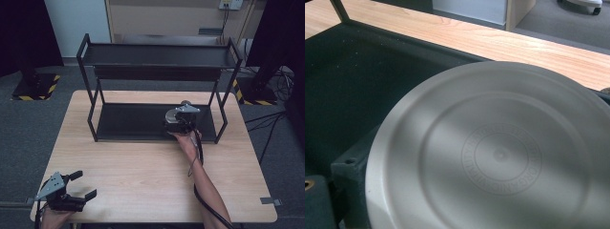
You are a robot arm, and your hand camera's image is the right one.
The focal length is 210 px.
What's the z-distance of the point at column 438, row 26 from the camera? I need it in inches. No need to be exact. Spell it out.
thirteen inches
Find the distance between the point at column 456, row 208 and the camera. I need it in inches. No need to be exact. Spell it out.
two inches
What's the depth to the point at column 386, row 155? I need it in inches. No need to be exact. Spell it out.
three inches
